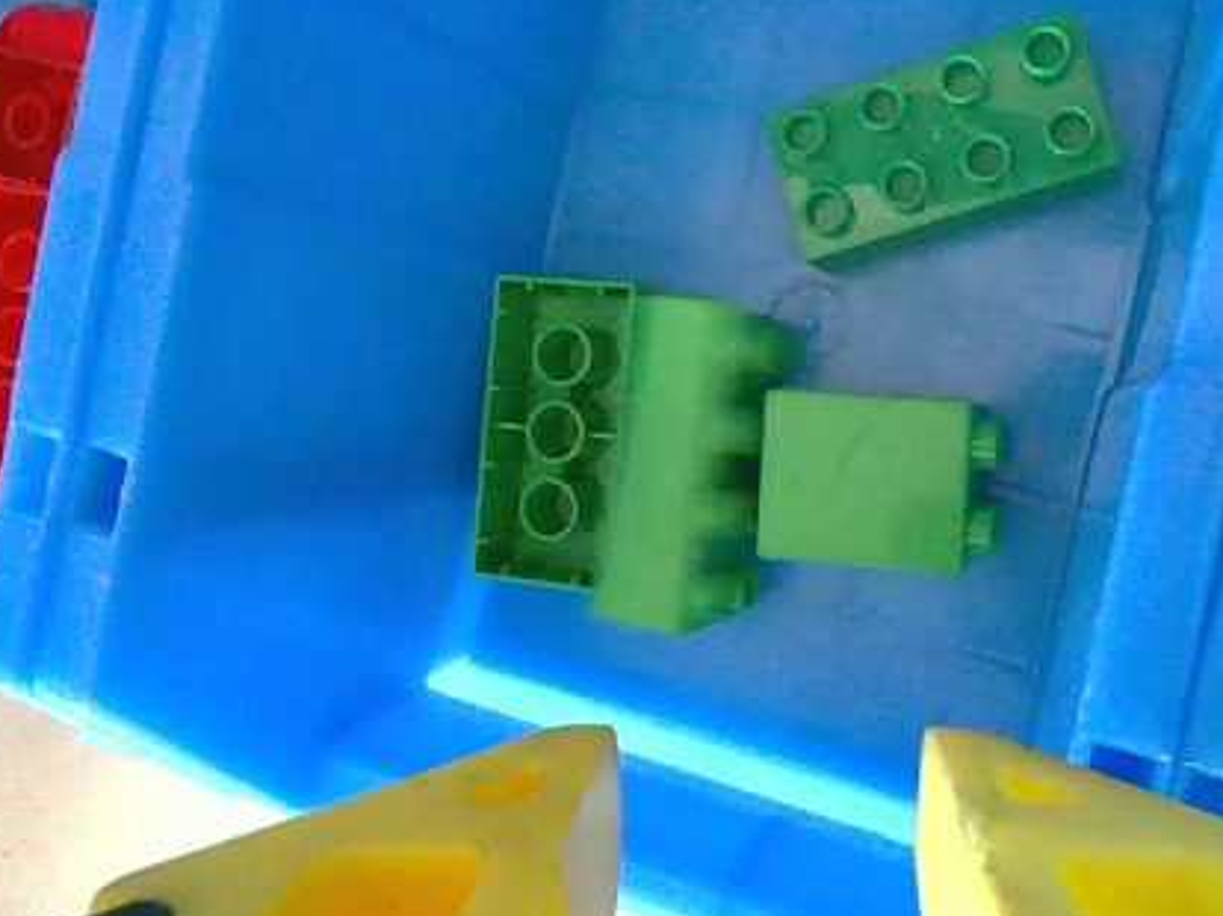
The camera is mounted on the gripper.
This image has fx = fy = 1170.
Suppose the green lego at pixel 991,128 gets bumped leftward in the photo. Does that move it toward the centre?
[A] yes
[B] no

[A]

From the camera's view, a person staring at the green lego at pixel 991,128 hears 'look at the green brick at pixel 559,335'. Which way do they turn, left or right?
[A] left
[B] right

[A]

